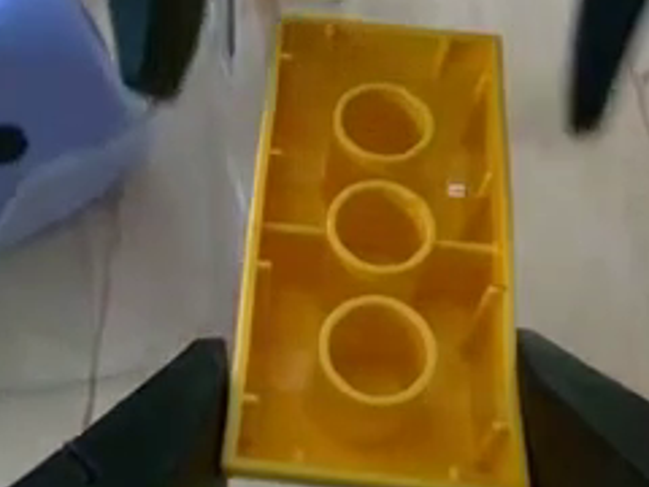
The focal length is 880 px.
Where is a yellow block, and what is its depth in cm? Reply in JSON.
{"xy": [374, 250], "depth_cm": 11.1}
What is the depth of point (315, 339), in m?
0.101
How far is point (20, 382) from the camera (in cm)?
27.3
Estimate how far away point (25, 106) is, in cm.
26.6
